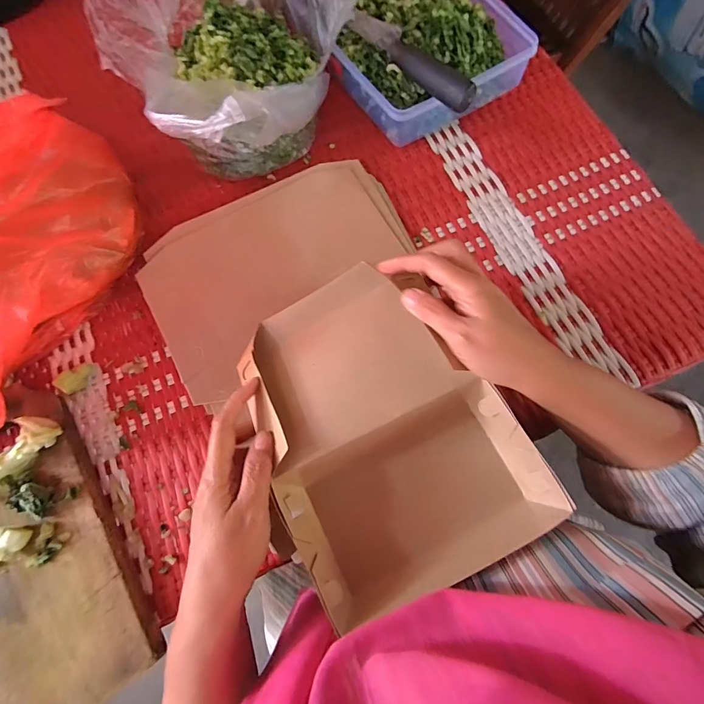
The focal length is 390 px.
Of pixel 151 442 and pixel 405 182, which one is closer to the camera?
pixel 151 442

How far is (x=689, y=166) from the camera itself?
54.81 inches

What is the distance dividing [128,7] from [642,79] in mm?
1823

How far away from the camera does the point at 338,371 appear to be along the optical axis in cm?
31.9

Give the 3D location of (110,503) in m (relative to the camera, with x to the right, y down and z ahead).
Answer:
(-0.218, 0.136, 0.356)

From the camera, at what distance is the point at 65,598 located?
12.45 inches

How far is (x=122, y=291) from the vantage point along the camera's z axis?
424 mm

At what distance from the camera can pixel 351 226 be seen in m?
0.423

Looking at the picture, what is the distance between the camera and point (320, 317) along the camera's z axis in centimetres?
34.0

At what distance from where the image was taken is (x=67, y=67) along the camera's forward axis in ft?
1.723

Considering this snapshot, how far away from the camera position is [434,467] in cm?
32.9

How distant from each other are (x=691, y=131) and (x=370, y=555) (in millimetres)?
1826

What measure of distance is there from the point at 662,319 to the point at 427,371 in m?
0.261

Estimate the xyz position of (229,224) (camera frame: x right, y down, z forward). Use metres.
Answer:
(-0.133, -0.138, 0.427)

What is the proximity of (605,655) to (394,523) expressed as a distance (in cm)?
15.3

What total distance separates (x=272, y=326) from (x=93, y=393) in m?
0.202

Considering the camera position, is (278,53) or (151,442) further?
(278,53)

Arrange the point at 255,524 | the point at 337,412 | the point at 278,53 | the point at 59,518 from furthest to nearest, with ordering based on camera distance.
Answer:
the point at 278,53, the point at 59,518, the point at 337,412, the point at 255,524

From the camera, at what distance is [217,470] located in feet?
0.906

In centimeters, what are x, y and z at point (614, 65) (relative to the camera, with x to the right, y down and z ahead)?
(100.7, -110.0, 151.1)

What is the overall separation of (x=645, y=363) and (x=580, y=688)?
11.38 inches

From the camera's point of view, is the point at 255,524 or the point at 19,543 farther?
the point at 19,543

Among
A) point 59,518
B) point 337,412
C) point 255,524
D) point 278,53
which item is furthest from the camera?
point 278,53
